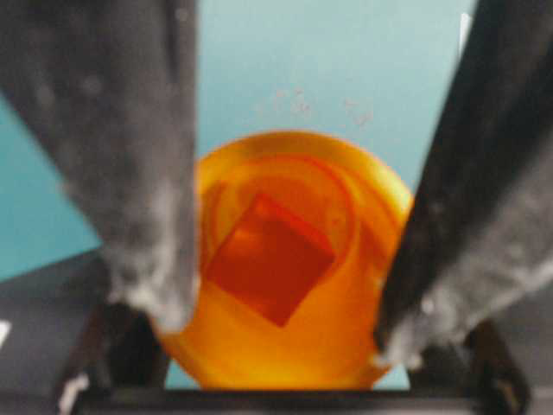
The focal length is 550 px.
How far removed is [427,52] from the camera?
26.4cm

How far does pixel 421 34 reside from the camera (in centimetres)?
26.5

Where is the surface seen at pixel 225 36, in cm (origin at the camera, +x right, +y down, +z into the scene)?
(-2.0, -8.0, 26.1)

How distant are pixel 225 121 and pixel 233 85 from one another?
0.018 m

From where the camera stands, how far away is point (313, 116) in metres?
0.261

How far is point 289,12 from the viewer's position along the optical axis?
10.35 inches

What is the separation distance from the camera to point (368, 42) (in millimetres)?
264

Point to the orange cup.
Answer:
[285, 363]

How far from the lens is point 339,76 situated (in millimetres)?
263

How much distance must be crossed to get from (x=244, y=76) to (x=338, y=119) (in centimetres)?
4.9

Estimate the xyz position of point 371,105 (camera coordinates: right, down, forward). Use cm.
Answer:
(5.0, -4.7, 26.3)

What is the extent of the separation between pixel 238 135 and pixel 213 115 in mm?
15

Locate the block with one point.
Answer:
(269, 258)

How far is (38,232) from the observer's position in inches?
9.97

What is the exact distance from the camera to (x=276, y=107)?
0.856 ft

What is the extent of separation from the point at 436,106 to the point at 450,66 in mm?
21
